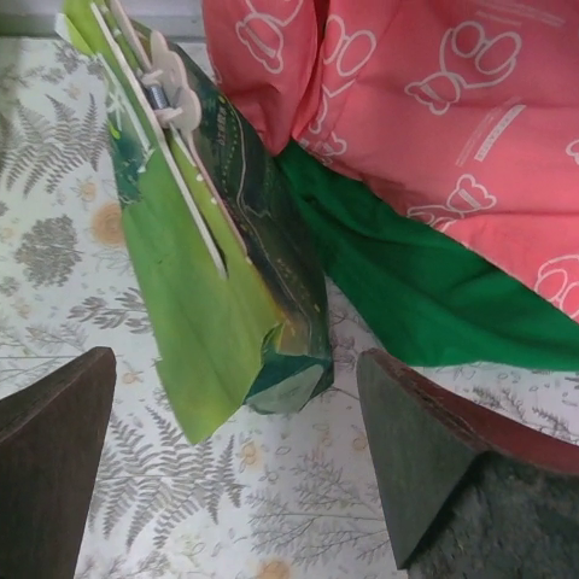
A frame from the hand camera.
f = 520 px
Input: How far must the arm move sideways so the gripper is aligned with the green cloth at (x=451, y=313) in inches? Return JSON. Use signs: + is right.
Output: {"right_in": 5.7}
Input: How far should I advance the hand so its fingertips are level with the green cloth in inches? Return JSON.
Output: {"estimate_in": 5.4}
